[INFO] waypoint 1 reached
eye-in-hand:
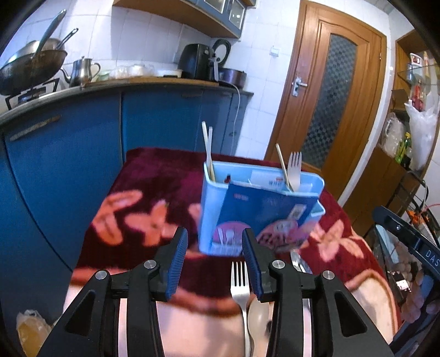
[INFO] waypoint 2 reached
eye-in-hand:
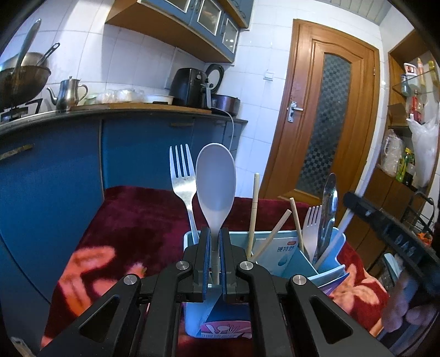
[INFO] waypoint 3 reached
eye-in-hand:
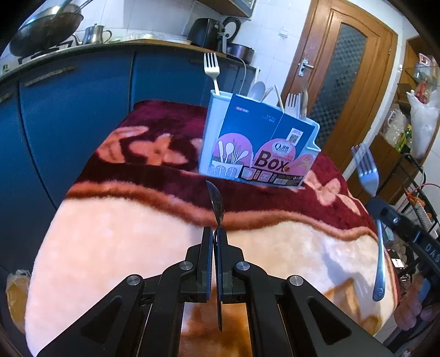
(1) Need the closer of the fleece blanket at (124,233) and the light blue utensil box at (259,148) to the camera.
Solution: the fleece blanket
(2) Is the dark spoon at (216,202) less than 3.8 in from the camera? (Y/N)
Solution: N
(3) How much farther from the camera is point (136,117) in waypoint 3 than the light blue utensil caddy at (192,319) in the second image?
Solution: 8.5 in
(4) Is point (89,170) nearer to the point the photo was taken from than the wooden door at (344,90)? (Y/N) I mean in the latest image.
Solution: Y
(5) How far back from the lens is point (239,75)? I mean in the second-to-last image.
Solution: 49.8 in
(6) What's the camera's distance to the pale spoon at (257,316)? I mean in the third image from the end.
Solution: 6.2 in
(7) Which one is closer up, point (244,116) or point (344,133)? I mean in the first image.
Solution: point (344,133)
